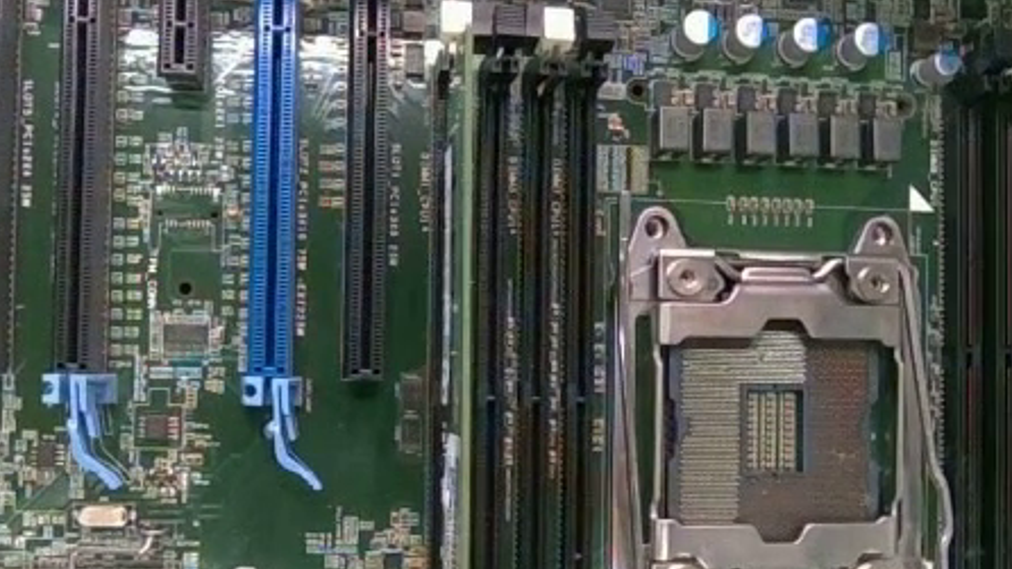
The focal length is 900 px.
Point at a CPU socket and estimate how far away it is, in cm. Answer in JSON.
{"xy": [779, 434], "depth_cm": 20.9}
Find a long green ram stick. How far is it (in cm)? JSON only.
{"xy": [445, 366], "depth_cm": 20.2}
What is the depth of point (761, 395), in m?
0.209
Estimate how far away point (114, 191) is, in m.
0.199
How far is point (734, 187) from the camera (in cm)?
21.2
